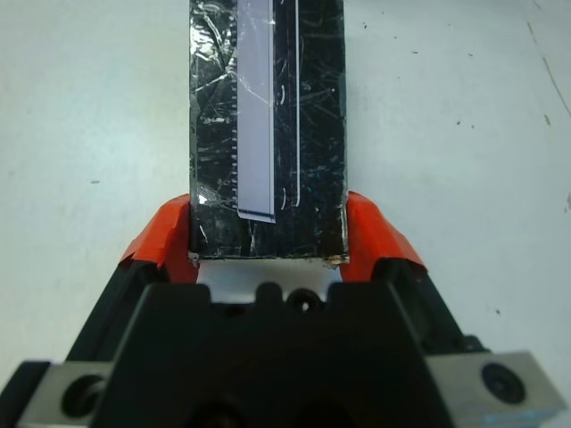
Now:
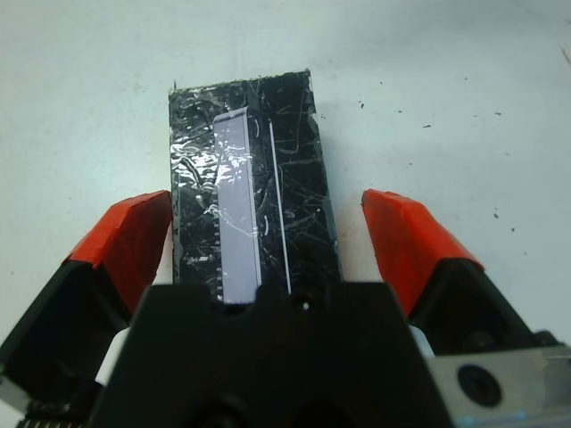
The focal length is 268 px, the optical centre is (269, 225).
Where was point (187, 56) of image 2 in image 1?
out of view
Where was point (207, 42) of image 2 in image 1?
out of view
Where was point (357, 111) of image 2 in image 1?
hidden
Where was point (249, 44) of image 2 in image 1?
out of view
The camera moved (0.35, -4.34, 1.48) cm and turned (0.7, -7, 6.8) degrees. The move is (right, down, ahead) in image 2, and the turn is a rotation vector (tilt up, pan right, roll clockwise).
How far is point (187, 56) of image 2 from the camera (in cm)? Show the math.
In image 1: out of view, so can't triangulate
Depth ≈ 14.6 cm
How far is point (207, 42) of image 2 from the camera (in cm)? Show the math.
In image 1: out of view, so can't triangulate
Depth ≈ 14.7 cm
